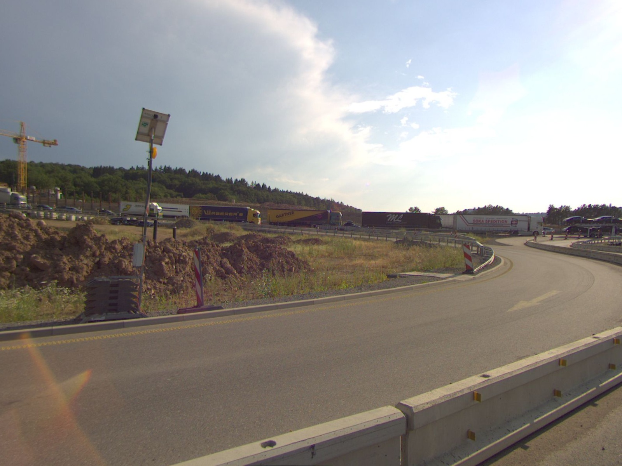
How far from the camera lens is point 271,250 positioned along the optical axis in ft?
55.7

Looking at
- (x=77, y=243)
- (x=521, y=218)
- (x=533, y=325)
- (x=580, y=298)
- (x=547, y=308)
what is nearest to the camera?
(x=533, y=325)

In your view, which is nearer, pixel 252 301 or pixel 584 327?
pixel 584 327

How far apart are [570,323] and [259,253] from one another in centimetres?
1194

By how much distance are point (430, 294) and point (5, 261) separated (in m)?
11.2

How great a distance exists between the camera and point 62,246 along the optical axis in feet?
36.3

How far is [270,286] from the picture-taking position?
1116 centimetres

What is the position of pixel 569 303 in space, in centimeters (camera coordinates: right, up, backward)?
(586, -156, -906)

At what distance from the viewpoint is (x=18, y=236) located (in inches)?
435

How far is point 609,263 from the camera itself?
67.7 ft

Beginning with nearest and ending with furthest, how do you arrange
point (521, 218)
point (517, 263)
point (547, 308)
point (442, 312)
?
point (442, 312), point (547, 308), point (517, 263), point (521, 218)

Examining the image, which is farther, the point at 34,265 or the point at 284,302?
the point at 34,265

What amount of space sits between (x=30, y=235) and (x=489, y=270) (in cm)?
1726

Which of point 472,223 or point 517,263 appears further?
point 472,223

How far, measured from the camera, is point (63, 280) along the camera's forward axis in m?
9.95

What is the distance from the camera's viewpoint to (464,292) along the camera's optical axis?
1038 centimetres

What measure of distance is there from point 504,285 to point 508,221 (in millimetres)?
76112

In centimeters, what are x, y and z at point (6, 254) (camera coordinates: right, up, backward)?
(-854, -57, -1025)

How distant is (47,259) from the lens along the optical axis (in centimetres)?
1027

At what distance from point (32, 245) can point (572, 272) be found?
65.4ft

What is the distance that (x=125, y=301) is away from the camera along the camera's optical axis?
21.6 ft

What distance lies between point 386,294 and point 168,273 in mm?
6516

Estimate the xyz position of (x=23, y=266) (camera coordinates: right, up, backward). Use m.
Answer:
(-7.74, -0.88, -9.86)
